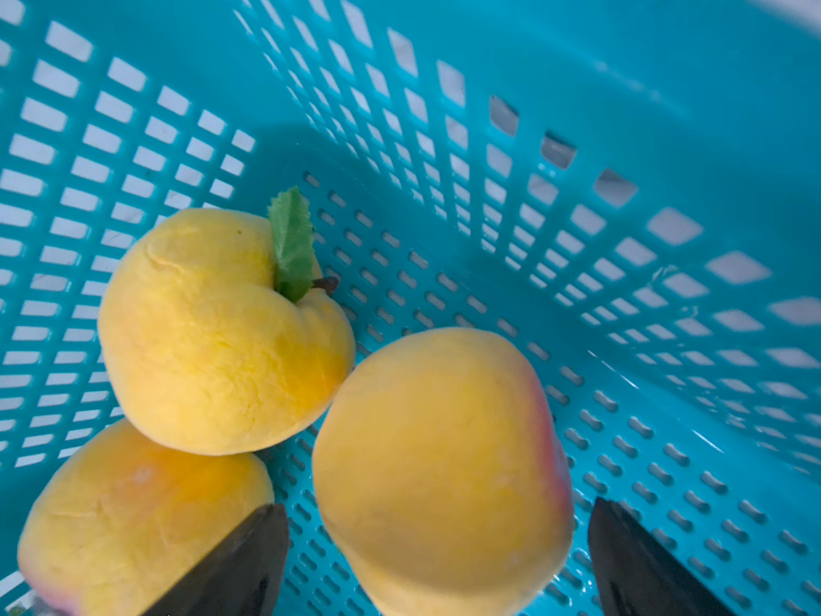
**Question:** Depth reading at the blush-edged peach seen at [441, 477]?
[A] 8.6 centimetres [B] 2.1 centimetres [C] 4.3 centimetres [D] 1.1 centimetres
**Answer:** A

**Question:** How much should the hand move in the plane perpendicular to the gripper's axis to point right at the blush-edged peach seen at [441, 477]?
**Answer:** 0.0 centimetres to the right; 1.8 centimetres up

